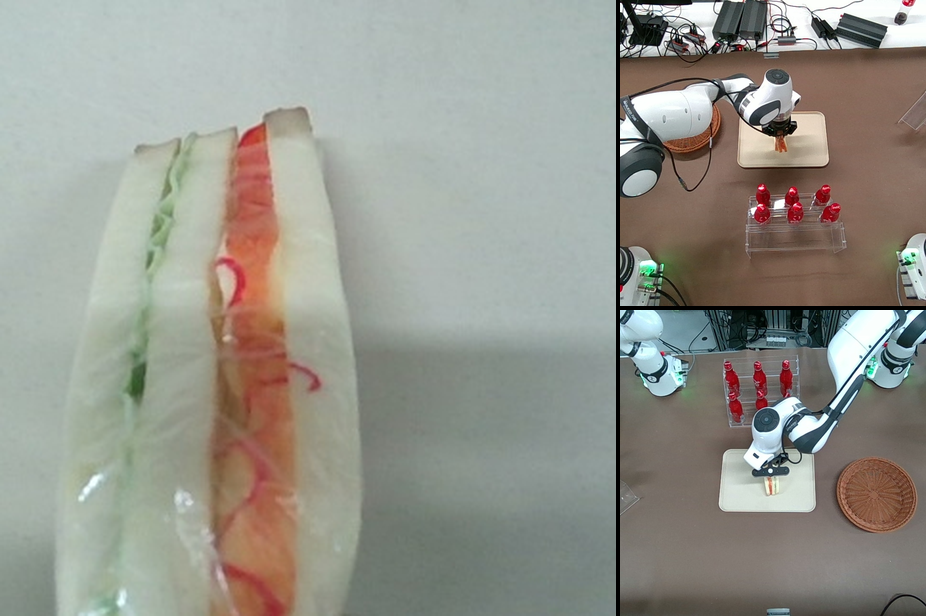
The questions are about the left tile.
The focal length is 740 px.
Input: depth of the sandwich at pixel (209, 452)
Reply in plain English.
Output: The sandwich at pixel (209, 452) lies at roughly 11.0 centimetres from the camera.
Input: What depth does the camera see pixel (261, 496) at? Reply in plain English.
Output: Pixel (261, 496) lies at roughly 10.7 centimetres from the camera.
Input: What depth does the camera see pixel (156, 584) at? Reply in plain English.
Output: From the lens, pixel (156, 584) is about 9.8 centimetres away.
